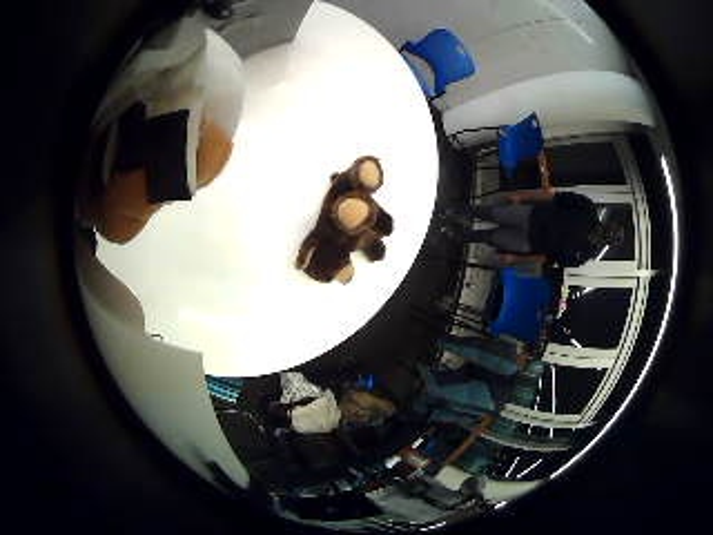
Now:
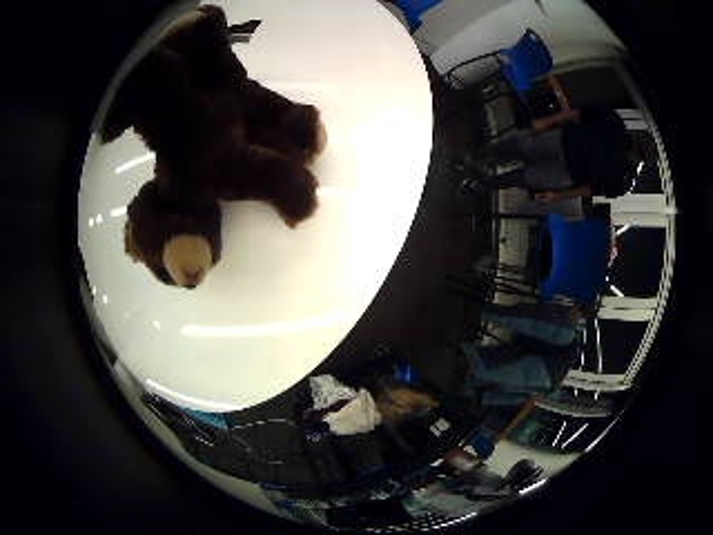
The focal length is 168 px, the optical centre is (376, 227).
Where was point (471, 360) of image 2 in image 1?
[425, 378]
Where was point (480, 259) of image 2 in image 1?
[443, 297]
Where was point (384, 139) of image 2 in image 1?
[407, 225]
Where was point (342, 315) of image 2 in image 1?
[373, 305]
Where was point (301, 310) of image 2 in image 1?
[358, 300]
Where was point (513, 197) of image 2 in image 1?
[482, 251]
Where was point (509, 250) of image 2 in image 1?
[470, 294]
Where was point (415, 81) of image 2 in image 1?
[429, 186]
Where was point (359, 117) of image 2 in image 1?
[399, 212]
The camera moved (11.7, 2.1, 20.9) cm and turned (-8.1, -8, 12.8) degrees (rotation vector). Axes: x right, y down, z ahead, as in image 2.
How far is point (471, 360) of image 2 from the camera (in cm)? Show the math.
Match in image 1: (425, 378)
Lens distortion: too large to triangulate
Estimated depth ≈ 76.1 cm
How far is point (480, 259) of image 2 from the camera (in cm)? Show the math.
Match in image 1: (443, 297)
Lens distortion: too large to triangulate
Estimated depth ≈ 164.0 cm
